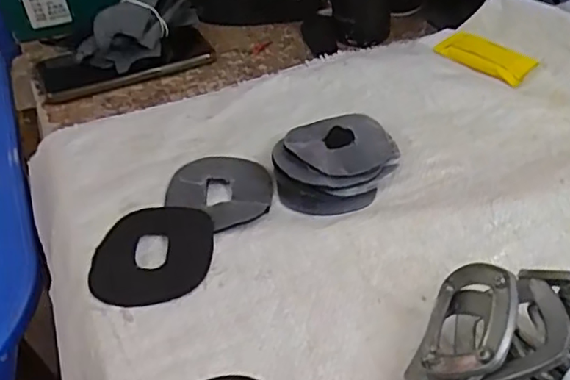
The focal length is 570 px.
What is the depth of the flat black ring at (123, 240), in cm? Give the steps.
Edges: (92, 258), (211, 258)
True size ≈ 8.0 cm
Apparent size = 211 - 92 = 119 px
Depth = focal length · true size / apparent size = 570 · 8.0 / 119 = 38.3 cm
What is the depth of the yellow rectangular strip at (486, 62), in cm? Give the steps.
Edges: (445, 38), (527, 75)
True size ≈ 9.3 cm
Apparent size = √((527 - 445)² + (75 - 38)²) = 90 px
Depth = focal length · true size / apparent size = 570 · 9.3 / 90 = 58.9 cm
